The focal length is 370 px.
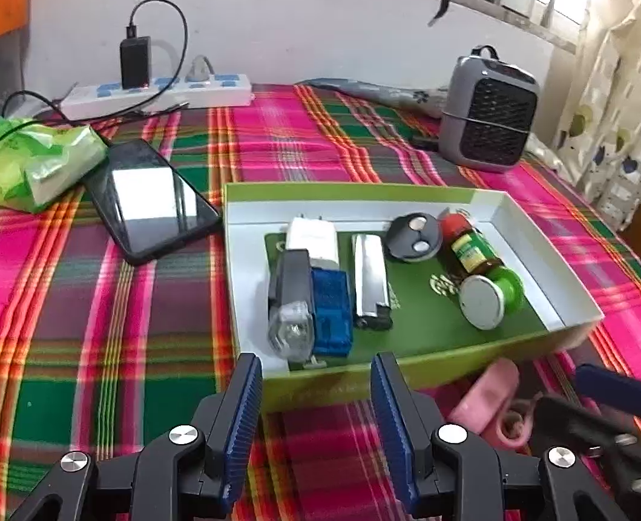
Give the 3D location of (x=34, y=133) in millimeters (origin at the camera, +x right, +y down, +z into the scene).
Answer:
(-235, -107, 228)

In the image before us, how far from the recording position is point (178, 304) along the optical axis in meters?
0.203

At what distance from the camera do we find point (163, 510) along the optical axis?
0.052m

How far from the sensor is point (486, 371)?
174 millimetres

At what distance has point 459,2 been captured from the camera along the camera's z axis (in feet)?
1.629

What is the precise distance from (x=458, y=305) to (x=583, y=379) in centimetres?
9.9

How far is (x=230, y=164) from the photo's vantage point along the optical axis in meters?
0.321

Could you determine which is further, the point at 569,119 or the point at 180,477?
the point at 569,119

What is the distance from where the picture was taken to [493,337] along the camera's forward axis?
0.717ft

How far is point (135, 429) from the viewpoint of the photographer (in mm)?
145

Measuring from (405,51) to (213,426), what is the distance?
25.05 inches

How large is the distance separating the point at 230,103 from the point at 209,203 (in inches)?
9.23

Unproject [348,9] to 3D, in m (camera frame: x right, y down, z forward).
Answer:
(0.046, -0.393, 0.489)

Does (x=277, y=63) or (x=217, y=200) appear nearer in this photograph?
(x=217, y=200)

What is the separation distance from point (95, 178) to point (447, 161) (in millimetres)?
361

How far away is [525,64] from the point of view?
589 mm

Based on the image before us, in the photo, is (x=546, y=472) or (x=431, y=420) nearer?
(x=546, y=472)
